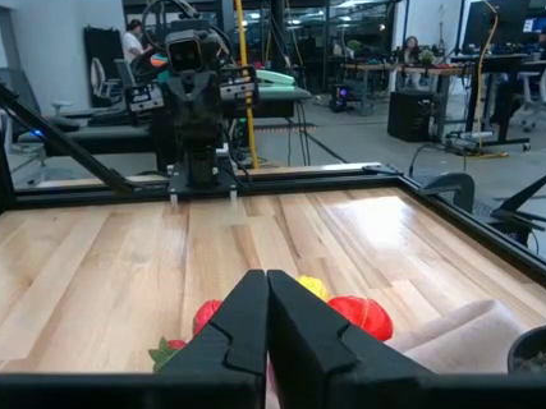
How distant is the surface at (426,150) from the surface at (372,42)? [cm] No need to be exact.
approx. 141cm
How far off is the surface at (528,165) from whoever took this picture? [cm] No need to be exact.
approx. 379cm
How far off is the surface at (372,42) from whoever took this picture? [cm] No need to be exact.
approx. 479cm
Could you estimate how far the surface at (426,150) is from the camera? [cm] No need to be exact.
approx. 430cm
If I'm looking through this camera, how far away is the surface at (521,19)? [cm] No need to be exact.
approx. 407cm
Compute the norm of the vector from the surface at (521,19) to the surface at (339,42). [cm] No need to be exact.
approx. 170cm
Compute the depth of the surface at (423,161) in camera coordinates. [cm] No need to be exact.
approx. 384cm
